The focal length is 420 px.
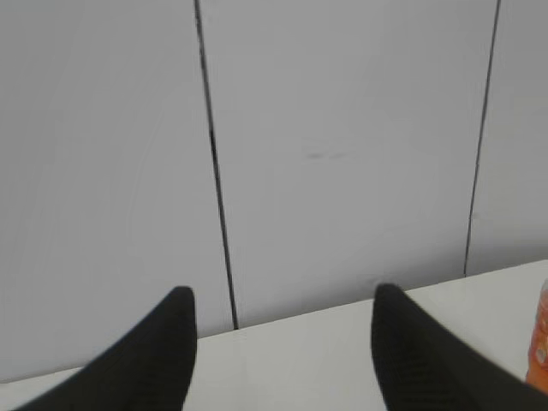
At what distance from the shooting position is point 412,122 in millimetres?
522

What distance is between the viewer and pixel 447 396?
0.240 feet

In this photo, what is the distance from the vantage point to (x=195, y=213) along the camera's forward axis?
49.5 centimetres

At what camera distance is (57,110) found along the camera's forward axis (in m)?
0.410

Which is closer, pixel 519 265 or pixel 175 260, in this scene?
pixel 175 260

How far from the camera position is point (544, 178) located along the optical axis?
62.4cm

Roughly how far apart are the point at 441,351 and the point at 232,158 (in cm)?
41.2

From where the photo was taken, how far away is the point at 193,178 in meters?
0.476

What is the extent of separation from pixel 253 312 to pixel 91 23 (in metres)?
0.397

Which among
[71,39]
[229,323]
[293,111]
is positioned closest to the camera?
[71,39]

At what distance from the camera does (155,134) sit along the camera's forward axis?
17.46 inches

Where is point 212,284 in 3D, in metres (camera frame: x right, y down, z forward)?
(-0.079, 0.120, 0.543)

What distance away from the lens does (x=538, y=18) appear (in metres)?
0.513

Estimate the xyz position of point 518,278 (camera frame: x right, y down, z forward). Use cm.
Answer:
(34.7, 12.4, 60.3)

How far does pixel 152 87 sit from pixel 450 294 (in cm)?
46.7

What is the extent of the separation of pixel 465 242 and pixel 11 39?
24.15 inches

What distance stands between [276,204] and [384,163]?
0.149 meters

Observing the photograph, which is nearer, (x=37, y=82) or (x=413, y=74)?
(x=37, y=82)

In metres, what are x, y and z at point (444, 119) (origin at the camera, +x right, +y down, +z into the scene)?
(0.215, -0.091, 0.533)

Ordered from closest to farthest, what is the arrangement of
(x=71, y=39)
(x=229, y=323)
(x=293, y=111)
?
(x=71, y=39), (x=293, y=111), (x=229, y=323)

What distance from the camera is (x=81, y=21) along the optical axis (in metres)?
0.387

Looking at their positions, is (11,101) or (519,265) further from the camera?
(519,265)

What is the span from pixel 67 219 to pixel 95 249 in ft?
0.155
